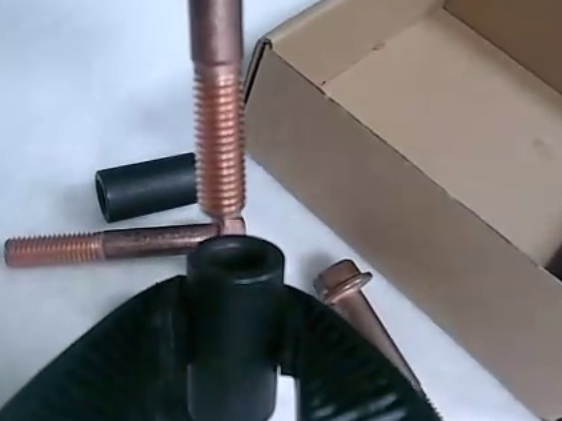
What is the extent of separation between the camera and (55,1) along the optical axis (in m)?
0.262

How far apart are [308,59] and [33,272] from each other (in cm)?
13.9

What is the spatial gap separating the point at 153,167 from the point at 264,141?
0.049m

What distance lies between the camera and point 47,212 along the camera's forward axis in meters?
0.211

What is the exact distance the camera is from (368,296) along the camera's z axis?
23.1 centimetres

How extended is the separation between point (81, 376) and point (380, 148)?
133 millimetres

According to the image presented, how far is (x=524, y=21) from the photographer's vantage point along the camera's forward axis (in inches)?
12.61

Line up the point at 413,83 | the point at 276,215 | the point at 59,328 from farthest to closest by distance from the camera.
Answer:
the point at 413,83 > the point at 276,215 > the point at 59,328

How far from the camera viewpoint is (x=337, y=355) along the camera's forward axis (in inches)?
4.24

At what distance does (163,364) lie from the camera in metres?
0.114

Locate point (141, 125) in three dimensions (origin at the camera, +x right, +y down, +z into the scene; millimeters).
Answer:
(-56, -34, 240)

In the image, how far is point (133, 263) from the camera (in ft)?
0.696

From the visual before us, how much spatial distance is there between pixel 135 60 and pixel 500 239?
0.537 feet

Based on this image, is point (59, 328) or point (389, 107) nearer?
point (59, 328)

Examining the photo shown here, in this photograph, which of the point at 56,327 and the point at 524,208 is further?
the point at 524,208

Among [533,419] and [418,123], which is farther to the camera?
[418,123]

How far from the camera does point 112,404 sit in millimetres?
92

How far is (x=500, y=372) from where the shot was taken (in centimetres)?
22.4

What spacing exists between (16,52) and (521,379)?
232 millimetres

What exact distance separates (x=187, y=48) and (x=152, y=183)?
8.8 cm

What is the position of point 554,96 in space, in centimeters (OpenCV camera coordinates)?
(14.6, -6.1, 32.9)

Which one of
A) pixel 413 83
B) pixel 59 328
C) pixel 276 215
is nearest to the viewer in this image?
pixel 59 328

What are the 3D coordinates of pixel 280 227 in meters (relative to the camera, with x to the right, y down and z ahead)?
(0.000, 0.007, 0.239)
